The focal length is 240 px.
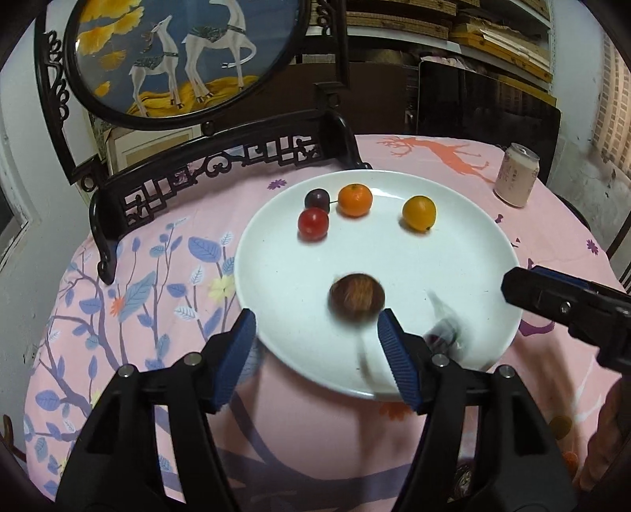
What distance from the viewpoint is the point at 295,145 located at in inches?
13.02

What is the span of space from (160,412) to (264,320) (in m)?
0.117

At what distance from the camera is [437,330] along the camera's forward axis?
0.161 meters

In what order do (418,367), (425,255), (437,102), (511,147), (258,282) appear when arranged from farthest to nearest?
(437,102), (511,147), (425,255), (258,282), (418,367)

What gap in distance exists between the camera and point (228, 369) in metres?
0.077

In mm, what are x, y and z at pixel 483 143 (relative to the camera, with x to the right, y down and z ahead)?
(422, -266, 456)

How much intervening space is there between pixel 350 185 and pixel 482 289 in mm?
171

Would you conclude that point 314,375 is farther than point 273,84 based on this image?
No

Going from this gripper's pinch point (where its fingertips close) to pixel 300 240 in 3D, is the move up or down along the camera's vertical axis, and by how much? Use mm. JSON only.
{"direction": "up", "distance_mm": 44}

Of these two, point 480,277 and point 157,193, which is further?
point 157,193

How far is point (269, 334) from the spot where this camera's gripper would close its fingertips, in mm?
36

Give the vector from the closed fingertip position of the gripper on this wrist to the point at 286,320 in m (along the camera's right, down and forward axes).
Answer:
(-0.021, 0.017, 0.041)

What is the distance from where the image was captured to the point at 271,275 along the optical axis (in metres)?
0.203

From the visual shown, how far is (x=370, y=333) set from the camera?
16.7 centimetres

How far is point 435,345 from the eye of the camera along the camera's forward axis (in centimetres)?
14.9

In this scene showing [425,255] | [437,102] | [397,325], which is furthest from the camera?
[437,102]

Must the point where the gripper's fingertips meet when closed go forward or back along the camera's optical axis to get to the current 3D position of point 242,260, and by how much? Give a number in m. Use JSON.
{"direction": "forward", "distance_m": 0.058}

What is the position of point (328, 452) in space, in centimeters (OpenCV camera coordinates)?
(0.8, 12.7, 11.2)

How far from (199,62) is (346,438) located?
371 millimetres

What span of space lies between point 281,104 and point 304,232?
0.871m

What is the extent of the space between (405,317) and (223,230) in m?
0.208

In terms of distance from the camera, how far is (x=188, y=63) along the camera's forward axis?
18.3 cm

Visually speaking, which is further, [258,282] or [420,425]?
[258,282]

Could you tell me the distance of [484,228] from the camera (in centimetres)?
20.9

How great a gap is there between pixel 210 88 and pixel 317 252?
8.97 inches

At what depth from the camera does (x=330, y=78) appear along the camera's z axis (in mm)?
798

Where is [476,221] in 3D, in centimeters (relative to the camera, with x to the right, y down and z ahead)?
(17.4, -3.0, 21.9)
